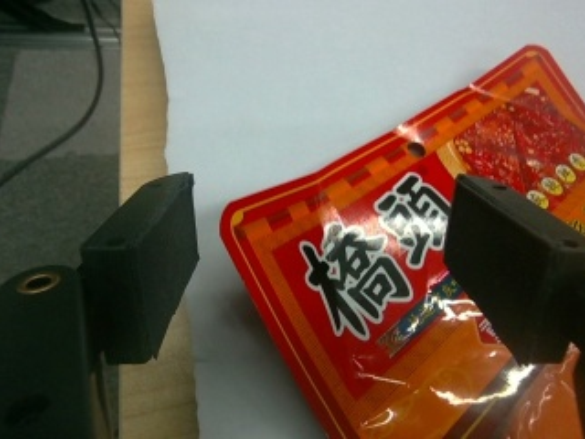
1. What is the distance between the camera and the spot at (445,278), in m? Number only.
0.125
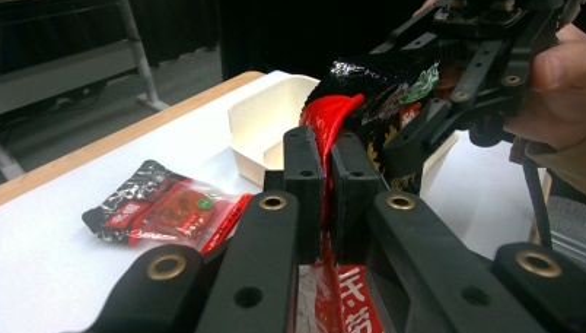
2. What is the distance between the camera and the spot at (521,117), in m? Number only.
0.220
